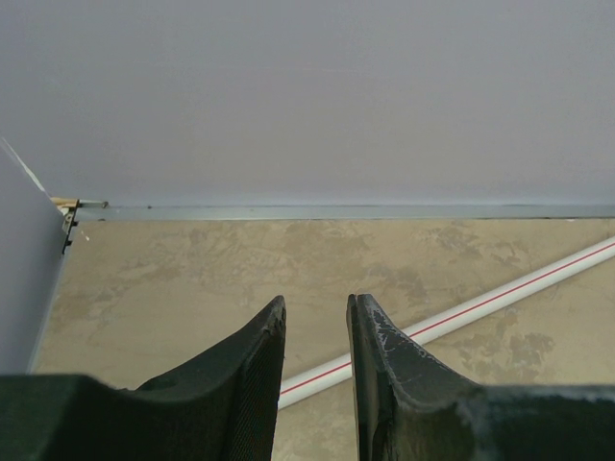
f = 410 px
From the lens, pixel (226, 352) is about 9.4 cm away.
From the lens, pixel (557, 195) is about 57.9 cm away.
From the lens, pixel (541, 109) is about 44.4 cm away.
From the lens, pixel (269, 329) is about 11.0 cm away.
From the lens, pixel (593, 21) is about 35.7 cm away.
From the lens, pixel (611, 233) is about 57.2 cm away.
